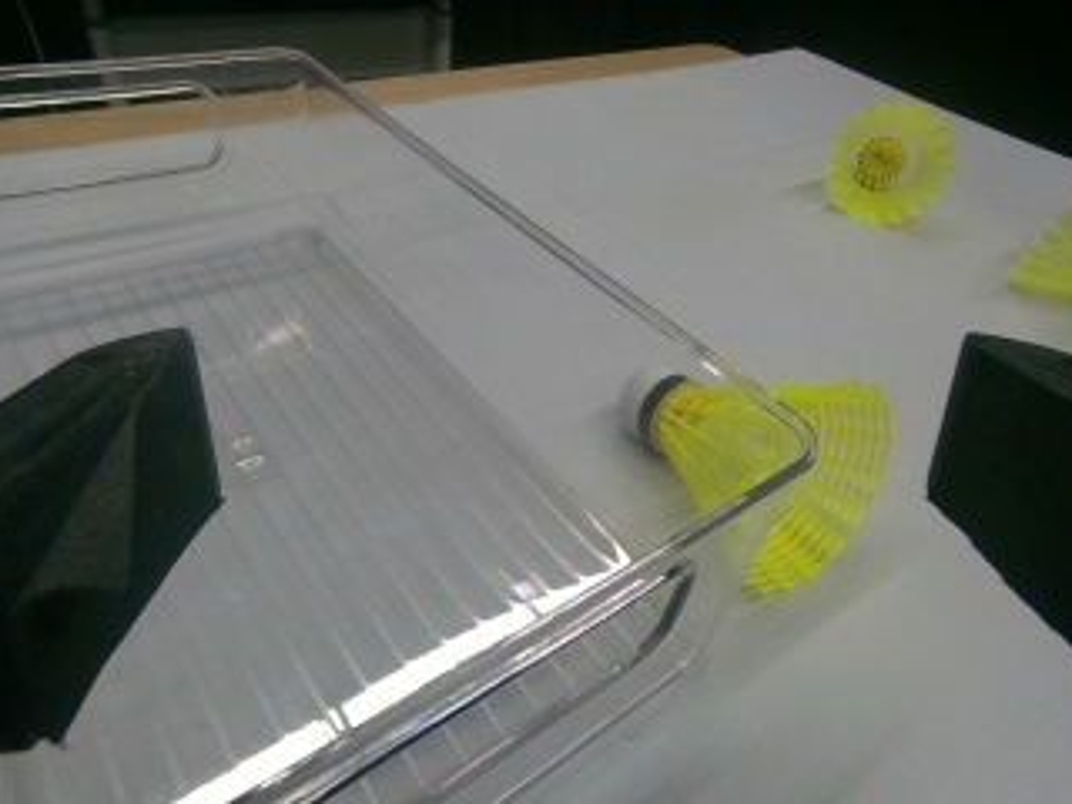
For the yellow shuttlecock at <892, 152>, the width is 2.6 in.
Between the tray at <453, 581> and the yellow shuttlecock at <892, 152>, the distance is 13.7 in.
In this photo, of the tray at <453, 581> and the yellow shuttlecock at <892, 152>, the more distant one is the yellow shuttlecock.
